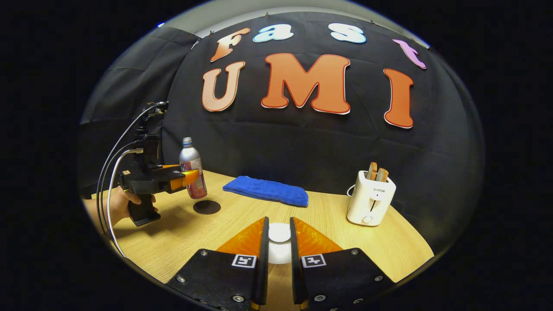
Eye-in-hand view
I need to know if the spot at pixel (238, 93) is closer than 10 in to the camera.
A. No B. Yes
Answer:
A. No
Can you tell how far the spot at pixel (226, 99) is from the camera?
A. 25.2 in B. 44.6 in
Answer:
A. 25.2 in
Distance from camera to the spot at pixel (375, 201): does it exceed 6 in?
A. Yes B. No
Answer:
A. Yes
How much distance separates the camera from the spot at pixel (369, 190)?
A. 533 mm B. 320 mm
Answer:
B. 320 mm
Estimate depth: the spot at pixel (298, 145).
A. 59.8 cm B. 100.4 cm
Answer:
A. 59.8 cm
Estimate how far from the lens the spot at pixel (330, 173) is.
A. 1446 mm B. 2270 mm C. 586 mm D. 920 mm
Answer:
C. 586 mm
